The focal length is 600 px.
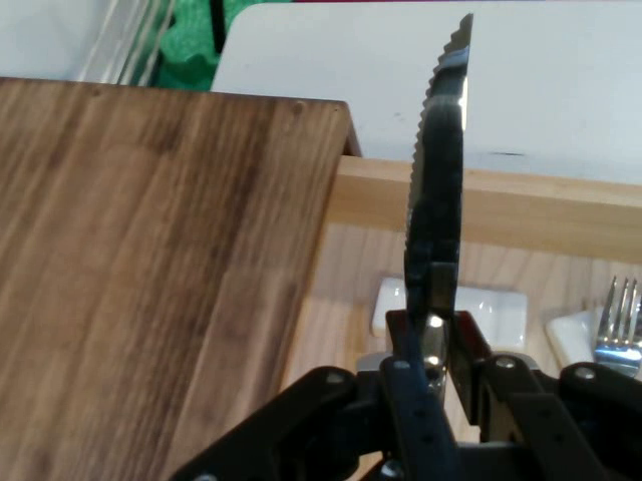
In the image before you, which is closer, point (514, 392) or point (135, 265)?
point (514, 392)

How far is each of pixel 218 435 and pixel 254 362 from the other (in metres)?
0.044

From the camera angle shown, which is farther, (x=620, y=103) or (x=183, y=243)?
(x=620, y=103)

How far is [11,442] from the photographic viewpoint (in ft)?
1.211

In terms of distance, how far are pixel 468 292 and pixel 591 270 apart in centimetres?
9.1

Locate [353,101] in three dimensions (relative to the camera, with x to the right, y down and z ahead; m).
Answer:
(0.030, -0.132, 0.579)

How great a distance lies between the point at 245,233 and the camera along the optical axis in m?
0.390

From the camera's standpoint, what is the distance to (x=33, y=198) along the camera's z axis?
17.34 inches

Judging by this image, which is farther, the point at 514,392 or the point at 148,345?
the point at 148,345

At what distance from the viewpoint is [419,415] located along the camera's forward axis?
0.363ft

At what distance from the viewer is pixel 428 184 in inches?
6.13

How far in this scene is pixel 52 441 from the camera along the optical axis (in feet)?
1.193

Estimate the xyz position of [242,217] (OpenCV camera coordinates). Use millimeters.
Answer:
(-52, -14, 395)

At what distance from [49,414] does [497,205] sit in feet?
1.022

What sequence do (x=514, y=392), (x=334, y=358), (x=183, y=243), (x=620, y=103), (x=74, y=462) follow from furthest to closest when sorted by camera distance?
(x=620, y=103)
(x=334, y=358)
(x=183, y=243)
(x=74, y=462)
(x=514, y=392)

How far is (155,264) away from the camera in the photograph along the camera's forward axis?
39.7cm

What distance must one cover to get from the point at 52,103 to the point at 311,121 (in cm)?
21.1

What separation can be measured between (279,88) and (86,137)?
0.709ft

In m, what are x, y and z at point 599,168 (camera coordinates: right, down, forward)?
(0.226, -0.058, 0.499)

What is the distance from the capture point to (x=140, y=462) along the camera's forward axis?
346mm

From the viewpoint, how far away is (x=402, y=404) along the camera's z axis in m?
0.115

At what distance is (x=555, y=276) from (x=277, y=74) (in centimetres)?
33.4

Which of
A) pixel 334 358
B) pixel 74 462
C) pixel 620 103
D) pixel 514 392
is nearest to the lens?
pixel 514 392
